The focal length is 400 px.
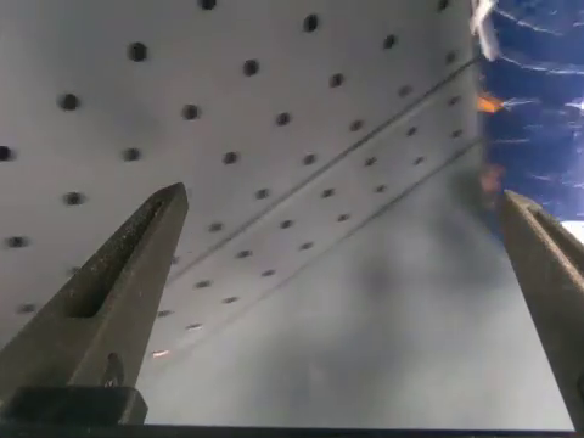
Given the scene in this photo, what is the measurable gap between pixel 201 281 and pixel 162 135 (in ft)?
0.262

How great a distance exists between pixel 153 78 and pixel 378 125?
94 mm

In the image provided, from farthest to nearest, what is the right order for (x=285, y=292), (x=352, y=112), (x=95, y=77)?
(x=285, y=292) → (x=352, y=112) → (x=95, y=77)

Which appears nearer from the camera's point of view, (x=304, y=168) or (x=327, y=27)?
(x=327, y=27)

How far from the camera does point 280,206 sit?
0.180m

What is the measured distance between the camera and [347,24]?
135 mm

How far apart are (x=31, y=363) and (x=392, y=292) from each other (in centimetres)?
15.8

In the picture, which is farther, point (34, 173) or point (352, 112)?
point (352, 112)

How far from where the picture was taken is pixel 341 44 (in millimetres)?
139

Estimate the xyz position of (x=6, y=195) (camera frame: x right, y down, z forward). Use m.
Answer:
(-0.088, -0.007, 0.125)

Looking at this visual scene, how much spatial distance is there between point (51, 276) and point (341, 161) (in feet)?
0.407

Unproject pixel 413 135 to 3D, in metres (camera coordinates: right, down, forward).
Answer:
(0.057, -0.039, 0.186)

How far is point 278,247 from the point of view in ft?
0.647

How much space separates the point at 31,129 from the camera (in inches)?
4.57

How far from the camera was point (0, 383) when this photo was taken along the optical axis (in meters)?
0.067

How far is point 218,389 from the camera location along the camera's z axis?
7.81 inches

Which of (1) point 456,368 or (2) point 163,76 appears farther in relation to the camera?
(1) point 456,368

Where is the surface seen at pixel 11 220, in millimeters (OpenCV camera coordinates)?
(-90, 1, 131)

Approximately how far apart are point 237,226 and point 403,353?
96 millimetres

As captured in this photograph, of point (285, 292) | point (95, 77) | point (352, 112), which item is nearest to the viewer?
point (95, 77)

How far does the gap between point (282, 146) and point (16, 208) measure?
92 millimetres

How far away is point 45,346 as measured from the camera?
0.241 ft

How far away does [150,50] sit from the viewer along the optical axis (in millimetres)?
115
